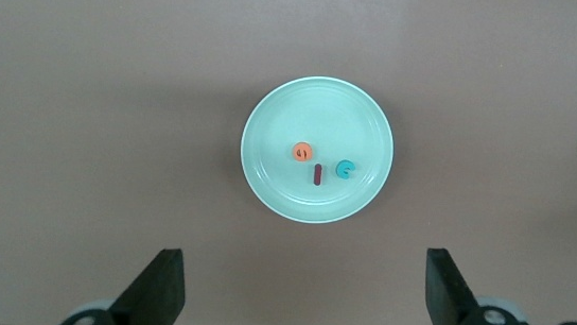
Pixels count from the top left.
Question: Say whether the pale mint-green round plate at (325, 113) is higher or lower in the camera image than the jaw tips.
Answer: Higher.

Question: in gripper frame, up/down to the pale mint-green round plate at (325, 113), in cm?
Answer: 1.4 cm up.

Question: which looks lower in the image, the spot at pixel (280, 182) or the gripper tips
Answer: The gripper tips.

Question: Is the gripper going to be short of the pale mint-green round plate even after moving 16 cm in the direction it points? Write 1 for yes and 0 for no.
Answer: 1

